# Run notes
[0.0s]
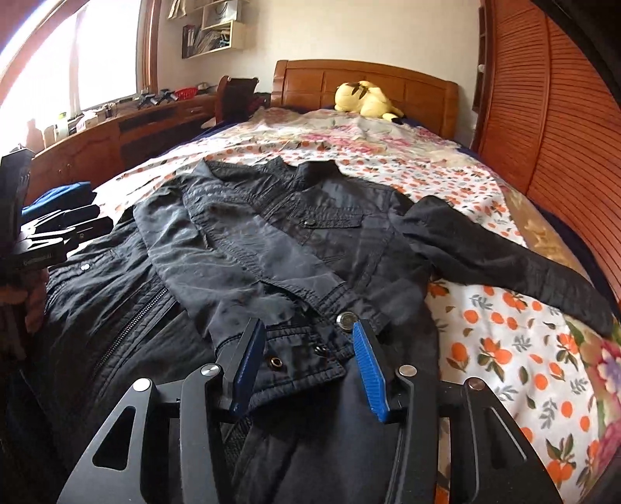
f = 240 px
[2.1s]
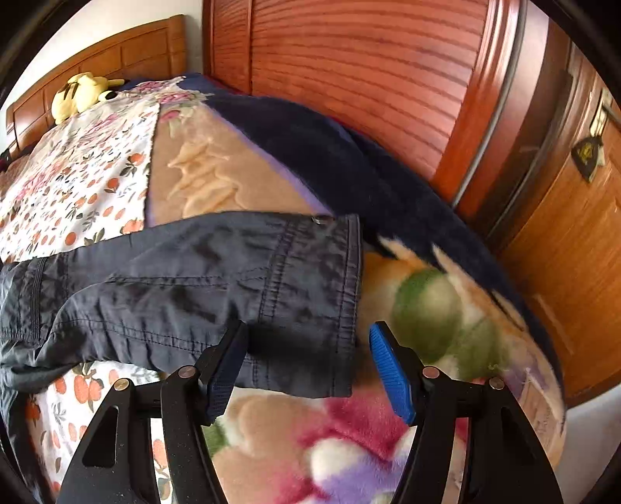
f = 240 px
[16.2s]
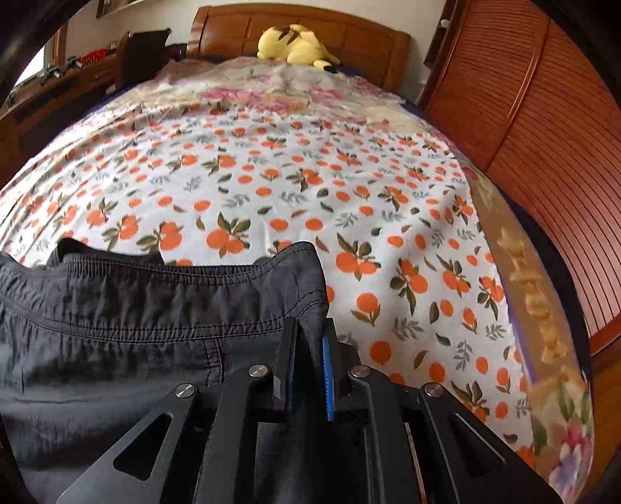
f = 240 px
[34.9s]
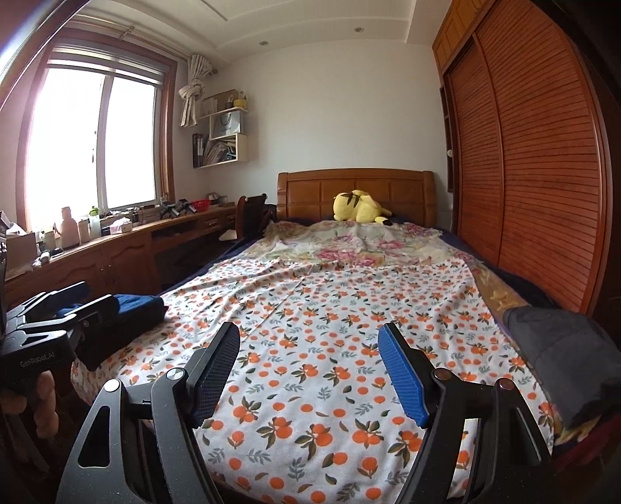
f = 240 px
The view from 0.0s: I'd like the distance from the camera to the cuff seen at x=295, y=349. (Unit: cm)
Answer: roughly 15.7 centimeters
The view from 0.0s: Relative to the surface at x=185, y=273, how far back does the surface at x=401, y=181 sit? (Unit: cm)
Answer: roughly 30.3 centimeters
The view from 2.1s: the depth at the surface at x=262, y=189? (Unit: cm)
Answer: roughly 21.2 centimeters
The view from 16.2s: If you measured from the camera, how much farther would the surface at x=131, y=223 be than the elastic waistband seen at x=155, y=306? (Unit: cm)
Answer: roughly 7.4 centimeters
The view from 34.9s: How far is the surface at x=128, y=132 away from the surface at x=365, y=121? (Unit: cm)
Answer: roughly 218.8 centimeters
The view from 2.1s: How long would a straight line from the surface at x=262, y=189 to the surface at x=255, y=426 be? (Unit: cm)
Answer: roughly 18.6 centimeters
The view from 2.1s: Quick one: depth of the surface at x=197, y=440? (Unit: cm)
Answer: roughly 4.5 centimeters
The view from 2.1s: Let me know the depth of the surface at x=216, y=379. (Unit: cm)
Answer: roughly 7.1 centimeters
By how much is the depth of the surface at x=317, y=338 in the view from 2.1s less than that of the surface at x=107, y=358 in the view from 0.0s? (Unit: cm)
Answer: 3.1 centimeters
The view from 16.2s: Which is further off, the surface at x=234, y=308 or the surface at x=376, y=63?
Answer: the surface at x=376, y=63
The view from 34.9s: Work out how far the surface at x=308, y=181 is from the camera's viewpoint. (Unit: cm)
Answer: roughly 209.2 centimeters
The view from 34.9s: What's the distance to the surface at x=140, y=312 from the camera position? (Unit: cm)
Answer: roughly 56.3 centimeters
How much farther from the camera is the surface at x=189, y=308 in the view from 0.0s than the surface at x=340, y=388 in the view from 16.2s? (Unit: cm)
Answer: 11.1 centimeters
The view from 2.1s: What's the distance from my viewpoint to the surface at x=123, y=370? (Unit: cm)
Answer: roughly 11.9 centimeters
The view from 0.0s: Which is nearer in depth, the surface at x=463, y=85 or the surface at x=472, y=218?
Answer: the surface at x=472, y=218
